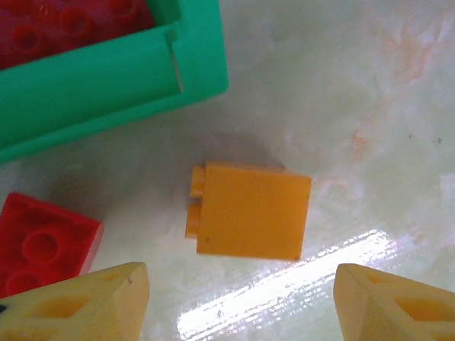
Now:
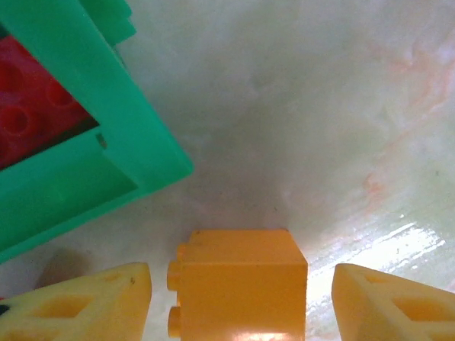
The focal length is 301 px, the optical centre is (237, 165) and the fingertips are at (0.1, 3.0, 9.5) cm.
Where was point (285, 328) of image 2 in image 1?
[288, 233]
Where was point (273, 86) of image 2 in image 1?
[288, 43]
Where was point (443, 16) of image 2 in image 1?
[427, 8]
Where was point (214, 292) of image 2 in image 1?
[233, 195]
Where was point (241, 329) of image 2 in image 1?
[252, 230]
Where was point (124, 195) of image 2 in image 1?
[169, 97]
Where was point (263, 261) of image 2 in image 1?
[276, 173]
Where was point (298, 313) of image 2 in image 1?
[300, 220]
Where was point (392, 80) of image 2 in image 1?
[383, 54]
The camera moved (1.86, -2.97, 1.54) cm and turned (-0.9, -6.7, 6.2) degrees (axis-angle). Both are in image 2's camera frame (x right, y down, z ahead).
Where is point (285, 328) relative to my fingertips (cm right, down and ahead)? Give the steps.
In image 1: (288, 233)
Lens distortion: small
With the camera's turn undone = (288, 233) rotated by (0.9, 6.7, -6.2) degrees = (332, 222)
Parallax in y = 222 - 328 = -106 px
Pixels from centre = 222 - 165 = 57 px
Depth = (focal length * move down - pixels from centre * move ahead) / parallax = (301 * (-2.97) - 57 * 1.54) / (-106) = (-893.97 - 87.78) / (-106) = -981.75 / (-106) = 9.3 cm
Right of the camera = (x - centre x) * depth / focal length = (285 - 237) * 9.3 / 301 = 1.5 cm
Down from the camera = (y - centre y) * depth / focal length = (328 - 165) * 9.3 / 301 = 5.0 cm
Offset = (right, down, depth) - fingertips = (1.5, 5.0, 9.3) - (0.1, 3.0, 9.5) = (1.4, 2.0, -0.2) cm
Is that point where the fingertips would close? maybe
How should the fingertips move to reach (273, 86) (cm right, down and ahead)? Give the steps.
In image 1: (288, 43)
Lens distortion: small
With the camera's turn undone = (288, 43) rotated by (0.9, 6.7, -6.2) degrees = (311, 27)
Parallax in y = 27 - 86 = -59 px
Pixels from centre = 27 - 165 = -138 px
Depth = (focal length * move down - pixels from centre * move ahead) / parallax = (301 * (-2.97) - (-138) * 1.54) / (-59) = (-893.97 - (-212.52)) / (-59) = -681.45 / (-59) = 11.6 cm
Right of the camera = (x - centre x) * depth / focal length = (273 - 237) * 11.6 / 301 = 1.4 cm
Down from the camera = (y - centre y) * depth / focal length = (86 - 165) * 11.6 / 301 = -3.0 cm
Offset = (right, down, depth) - fingertips = (1.4, -3.0, 11.6) - (0.1, 3.0, 9.5) = (1.3, -6.0, 2.1) cm
Is that point where the fingertips would close? no
